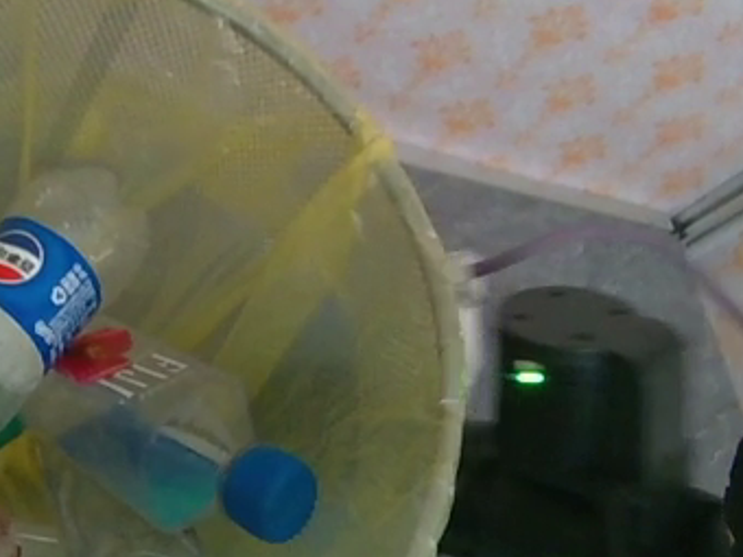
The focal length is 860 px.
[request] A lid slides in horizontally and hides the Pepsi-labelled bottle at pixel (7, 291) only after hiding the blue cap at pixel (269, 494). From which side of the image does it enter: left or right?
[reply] right
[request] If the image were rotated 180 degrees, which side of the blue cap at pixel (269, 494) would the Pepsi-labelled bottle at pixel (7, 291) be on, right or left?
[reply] right
